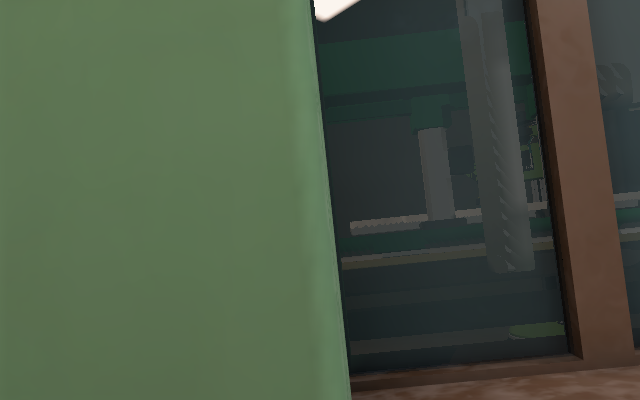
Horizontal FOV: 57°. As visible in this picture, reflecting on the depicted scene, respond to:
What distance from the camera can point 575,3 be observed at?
602mm

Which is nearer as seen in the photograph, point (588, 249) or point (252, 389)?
point (252, 389)

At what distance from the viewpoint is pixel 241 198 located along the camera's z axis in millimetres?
393

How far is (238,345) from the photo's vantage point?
387mm

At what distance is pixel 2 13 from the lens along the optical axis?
40.9 centimetres

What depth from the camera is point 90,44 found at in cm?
40.4

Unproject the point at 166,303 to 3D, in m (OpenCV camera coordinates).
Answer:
(-0.102, 0.069, 0.391)

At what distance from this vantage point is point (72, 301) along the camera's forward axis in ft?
1.293

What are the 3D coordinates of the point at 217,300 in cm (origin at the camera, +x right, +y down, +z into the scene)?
(-6.8, 6.6, 39.0)

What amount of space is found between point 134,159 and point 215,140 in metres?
0.056

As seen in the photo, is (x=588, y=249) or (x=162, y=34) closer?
(x=162, y=34)

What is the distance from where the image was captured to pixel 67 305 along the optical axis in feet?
1.293

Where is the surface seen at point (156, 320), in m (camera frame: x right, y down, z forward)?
(-0.108, 0.080, 0.391)

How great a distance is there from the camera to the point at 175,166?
397 mm

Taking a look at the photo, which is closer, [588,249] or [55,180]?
[55,180]

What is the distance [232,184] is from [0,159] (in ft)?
0.528

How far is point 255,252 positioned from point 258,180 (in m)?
0.048

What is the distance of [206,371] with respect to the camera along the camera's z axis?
1.270 feet

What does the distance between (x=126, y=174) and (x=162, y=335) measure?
0.110 meters

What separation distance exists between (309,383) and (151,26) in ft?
0.861
